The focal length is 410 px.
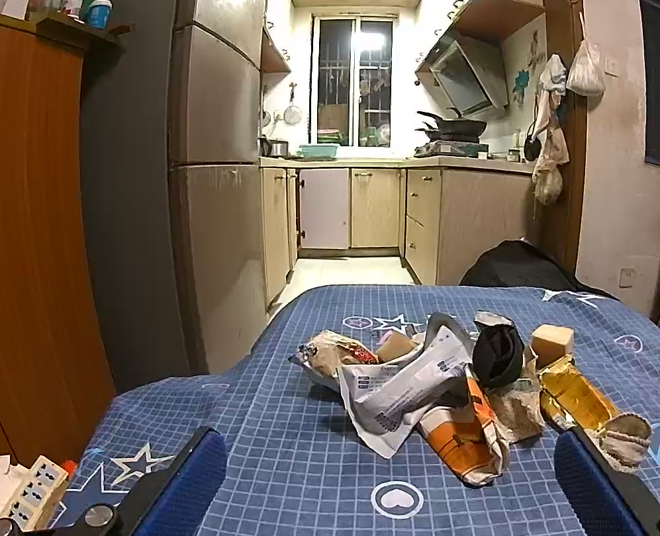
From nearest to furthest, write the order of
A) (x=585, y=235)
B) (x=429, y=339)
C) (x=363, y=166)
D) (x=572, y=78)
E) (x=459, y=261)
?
(x=429, y=339) → (x=572, y=78) → (x=585, y=235) → (x=459, y=261) → (x=363, y=166)

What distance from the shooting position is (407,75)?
3437 mm

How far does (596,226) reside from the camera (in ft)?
4.871

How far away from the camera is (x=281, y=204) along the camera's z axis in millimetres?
2336

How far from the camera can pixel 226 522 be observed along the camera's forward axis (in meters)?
0.225

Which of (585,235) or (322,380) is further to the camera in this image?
(585,235)

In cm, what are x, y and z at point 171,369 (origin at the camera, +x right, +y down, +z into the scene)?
(-41.8, 25.0, 98.0)

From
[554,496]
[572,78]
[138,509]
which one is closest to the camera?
[138,509]

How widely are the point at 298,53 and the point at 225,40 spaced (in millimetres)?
2727

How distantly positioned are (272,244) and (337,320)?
1573 mm

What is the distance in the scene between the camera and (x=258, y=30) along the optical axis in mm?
1255

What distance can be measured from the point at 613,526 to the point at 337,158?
11.176 feet

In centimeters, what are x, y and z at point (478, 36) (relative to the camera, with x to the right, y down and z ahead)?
(86.1, -149.7, 214.6)

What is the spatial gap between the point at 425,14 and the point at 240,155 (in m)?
2.465

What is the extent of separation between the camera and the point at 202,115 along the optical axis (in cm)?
93.0

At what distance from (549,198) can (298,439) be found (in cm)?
162.3

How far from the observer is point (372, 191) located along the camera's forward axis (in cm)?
322.2

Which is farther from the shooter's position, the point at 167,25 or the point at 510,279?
the point at 510,279

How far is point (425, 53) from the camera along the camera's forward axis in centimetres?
280.8

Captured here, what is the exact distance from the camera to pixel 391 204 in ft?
10.597

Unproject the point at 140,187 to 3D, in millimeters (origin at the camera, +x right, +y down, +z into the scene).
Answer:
(-454, -198, 881)

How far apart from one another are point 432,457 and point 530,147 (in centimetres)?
196.9
